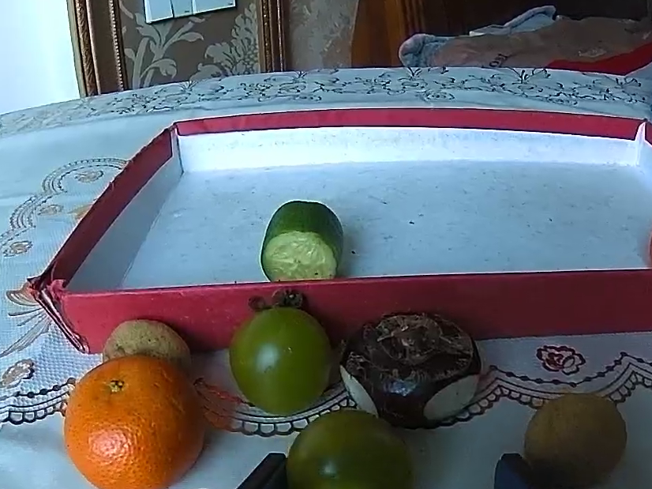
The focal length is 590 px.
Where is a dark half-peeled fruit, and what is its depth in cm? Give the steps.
Position in the image: (410, 367)
Opposite edges: (340, 370), (481, 370)
Span in the image = 481 − 340 = 141 px
Actual span ≈ 4.5 cm
Depth = focal length × actual span ÷ span in the image = 590 × 4.5 ÷ 141 = 18.8 cm
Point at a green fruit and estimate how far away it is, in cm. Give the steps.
Position in the image: (350, 471)
Opposite edges: (286, 471), (412, 471)
Span in the image = 412 − 286 = 126 px
Actual span ≈ 3.2 cm
Depth = focal length × actual span ÷ span in the image = 590 × 3.2 ÷ 126 = 15.0 cm
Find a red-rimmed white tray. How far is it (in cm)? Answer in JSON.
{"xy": [503, 221], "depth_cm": 30.2}
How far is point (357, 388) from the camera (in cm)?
18.8
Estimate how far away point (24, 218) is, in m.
0.320
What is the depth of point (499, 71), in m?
0.632
